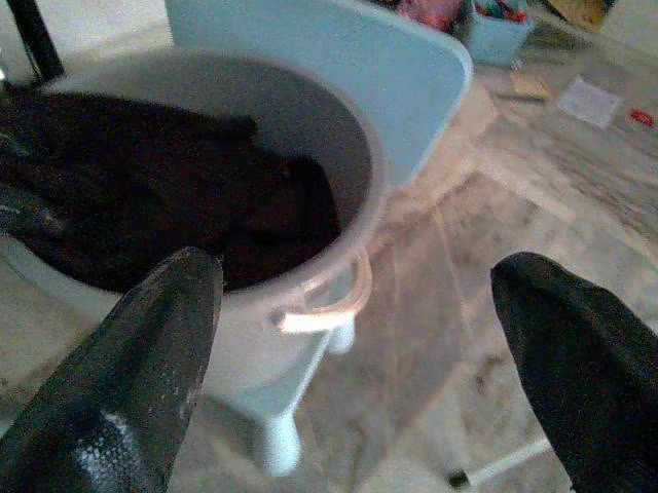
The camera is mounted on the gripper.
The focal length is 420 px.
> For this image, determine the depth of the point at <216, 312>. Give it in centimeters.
10.0 cm.
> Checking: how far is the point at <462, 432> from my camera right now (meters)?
0.791 m.
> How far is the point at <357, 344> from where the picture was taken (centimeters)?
86.9 cm.
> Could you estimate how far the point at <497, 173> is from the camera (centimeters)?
125.8 cm.
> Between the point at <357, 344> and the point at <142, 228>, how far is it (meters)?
0.610 m.
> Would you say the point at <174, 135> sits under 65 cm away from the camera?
Yes.
